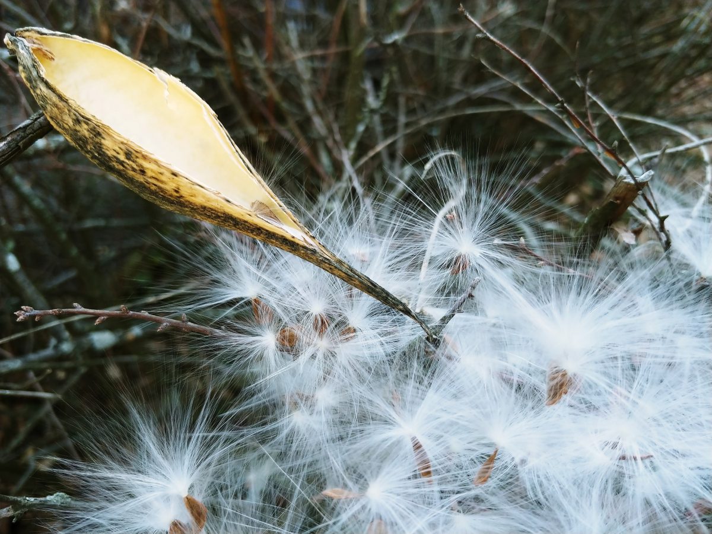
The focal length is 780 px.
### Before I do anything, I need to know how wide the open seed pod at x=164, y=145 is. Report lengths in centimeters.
2.4 centimeters

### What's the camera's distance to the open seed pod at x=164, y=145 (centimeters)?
16.8 centimeters

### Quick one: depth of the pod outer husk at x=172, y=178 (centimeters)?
15.3 centimeters

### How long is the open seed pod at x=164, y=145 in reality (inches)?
4.3 inches

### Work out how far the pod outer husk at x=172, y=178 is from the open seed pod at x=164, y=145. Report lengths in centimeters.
1.8 centimeters

